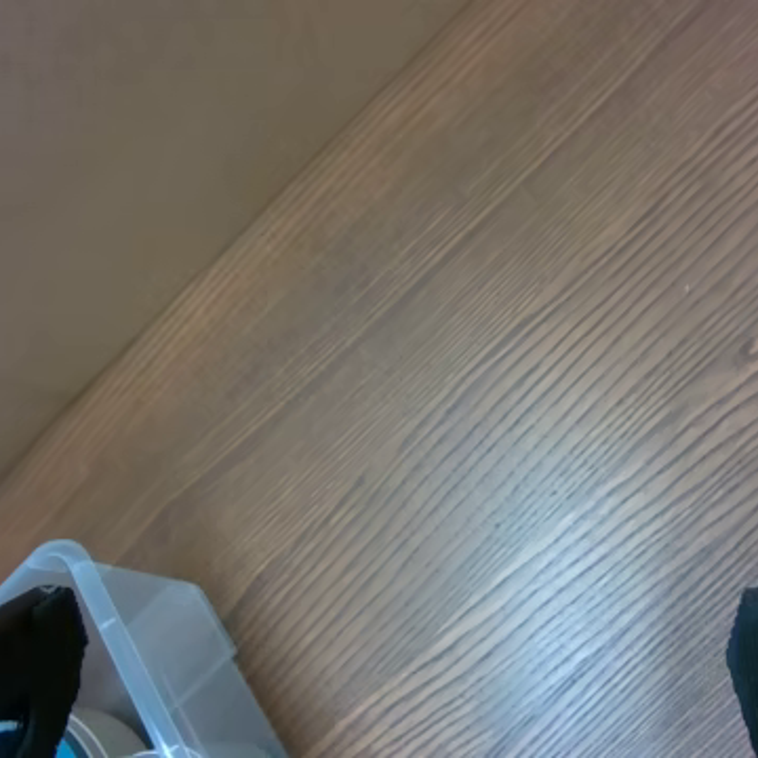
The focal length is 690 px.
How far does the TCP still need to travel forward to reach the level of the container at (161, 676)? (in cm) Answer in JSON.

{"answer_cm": 20.9}

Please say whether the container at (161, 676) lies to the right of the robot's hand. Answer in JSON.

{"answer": false}

